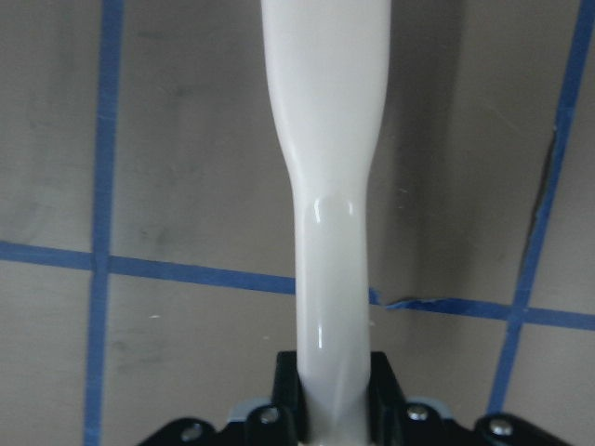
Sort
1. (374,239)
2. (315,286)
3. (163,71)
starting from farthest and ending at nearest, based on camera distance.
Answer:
(374,239) > (163,71) > (315,286)

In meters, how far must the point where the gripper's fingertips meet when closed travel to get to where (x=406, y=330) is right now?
0.105

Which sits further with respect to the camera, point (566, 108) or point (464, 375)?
point (464, 375)

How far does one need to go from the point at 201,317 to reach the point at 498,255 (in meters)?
0.172

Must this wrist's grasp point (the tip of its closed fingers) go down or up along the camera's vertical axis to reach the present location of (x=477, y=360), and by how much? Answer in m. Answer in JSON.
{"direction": "down", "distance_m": 0.024}

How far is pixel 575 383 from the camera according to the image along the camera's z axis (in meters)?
0.263

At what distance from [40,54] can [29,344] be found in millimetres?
158

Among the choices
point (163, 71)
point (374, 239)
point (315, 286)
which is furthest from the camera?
point (374, 239)

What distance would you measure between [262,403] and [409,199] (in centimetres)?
14.9

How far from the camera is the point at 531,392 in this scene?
0.263m

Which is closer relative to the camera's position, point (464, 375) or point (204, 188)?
point (204, 188)

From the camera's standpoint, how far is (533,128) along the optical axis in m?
0.225

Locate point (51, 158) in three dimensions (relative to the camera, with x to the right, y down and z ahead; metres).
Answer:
(-0.130, -0.032, 0.223)

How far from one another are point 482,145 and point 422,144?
0.103ft

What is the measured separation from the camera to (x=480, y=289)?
0.247m

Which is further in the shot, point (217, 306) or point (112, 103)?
point (217, 306)

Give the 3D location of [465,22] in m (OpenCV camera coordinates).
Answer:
(0.082, -0.099, 0.215)

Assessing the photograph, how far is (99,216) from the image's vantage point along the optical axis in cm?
23.0

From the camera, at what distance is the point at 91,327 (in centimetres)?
24.2

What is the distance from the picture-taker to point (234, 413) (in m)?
0.258

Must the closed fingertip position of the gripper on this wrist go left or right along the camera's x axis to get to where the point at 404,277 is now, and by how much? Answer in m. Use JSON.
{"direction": "right", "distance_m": 0.047}

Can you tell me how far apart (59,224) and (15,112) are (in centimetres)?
6.0

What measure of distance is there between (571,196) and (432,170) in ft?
0.257

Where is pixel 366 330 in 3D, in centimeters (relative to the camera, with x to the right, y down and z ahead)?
(1.9, 3.2, 12.6)

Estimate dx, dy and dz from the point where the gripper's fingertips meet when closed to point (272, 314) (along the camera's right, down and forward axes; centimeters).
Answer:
(-2.8, -0.6, 8.7)

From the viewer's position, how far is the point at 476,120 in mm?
225

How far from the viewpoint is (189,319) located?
0.244 meters
